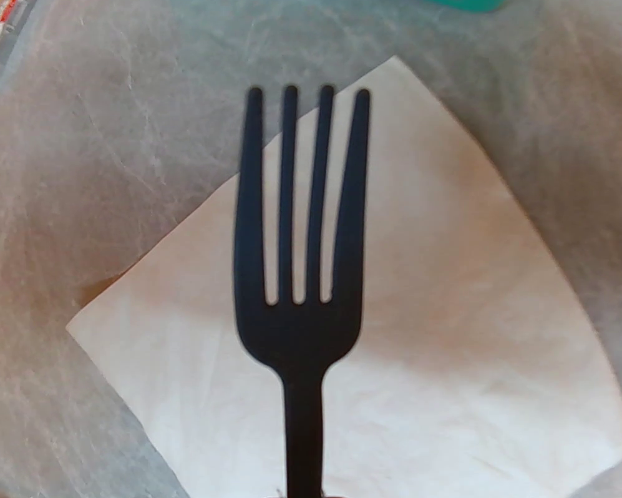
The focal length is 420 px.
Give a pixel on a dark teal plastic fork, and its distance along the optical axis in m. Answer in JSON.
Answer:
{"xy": [299, 336], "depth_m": 0.078}

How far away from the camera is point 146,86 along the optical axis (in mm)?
190

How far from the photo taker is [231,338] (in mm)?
171

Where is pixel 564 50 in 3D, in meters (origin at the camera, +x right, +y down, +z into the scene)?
(0.113, -0.092, 0.143)

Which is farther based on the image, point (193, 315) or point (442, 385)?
point (193, 315)

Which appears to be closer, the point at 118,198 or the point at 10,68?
the point at 118,198

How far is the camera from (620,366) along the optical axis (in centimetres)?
13.2

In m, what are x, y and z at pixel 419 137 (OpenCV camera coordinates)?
(0.043, -0.044, 0.157)

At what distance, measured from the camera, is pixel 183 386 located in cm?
17.6

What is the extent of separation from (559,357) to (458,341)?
4.4cm

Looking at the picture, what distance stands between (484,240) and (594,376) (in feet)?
0.246

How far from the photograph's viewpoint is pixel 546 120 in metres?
0.145

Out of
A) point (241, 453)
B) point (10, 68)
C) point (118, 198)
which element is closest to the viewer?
point (241, 453)

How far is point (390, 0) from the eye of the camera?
0.162m

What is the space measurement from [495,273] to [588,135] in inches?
2.98

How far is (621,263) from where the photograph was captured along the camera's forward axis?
0.135 metres

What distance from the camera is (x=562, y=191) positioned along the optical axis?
14.3 centimetres

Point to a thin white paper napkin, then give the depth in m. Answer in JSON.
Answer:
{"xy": [451, 338], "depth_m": 0.150}
